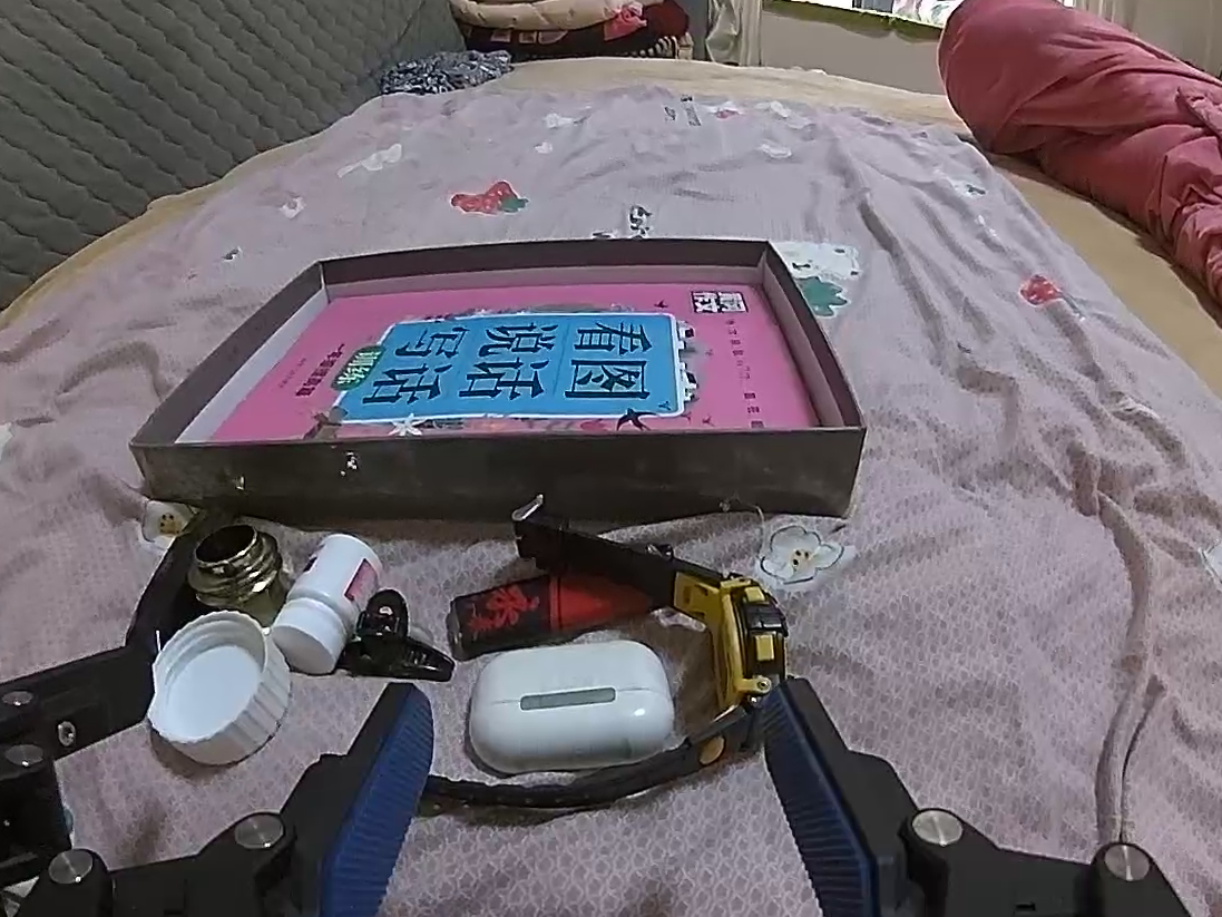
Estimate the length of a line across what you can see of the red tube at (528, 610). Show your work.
Real size ≈ 6.6 cm
Edge pixels: (448, 626), (638, 590)
Size in pixels = sqrt((638 - 448)^2 + (626 - 590)^2) = 193 px
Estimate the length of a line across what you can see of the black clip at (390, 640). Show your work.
Real size ≈ 3.5 cm
Edge pixels: (356, 626), (455, 667)
Size in pixels = sqrt((455 - 356)^2 + (667 - 626)^2) = 107 px
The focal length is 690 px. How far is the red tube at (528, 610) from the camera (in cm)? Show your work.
Depth = focal length * real size / size in pixels = 690 * 6.6 / 193 = 23.6 cm
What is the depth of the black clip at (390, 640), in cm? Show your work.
Depth = focal length * real size / size in pixels = 690 * 3.5 / 107 = 22.6 cm
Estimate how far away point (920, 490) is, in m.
0.270
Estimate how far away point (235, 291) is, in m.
0.444
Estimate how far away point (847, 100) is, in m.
1.105
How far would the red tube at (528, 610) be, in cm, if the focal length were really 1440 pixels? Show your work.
Depth = focal length * real size / size in pixels = 1440 * 6.6 / 193 = 49.2 cm
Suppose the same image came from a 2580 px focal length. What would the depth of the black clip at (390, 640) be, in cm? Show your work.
Depth = focal length * real size / size in pixels = 2580 * 3.5 / 107 = 84.4 cm
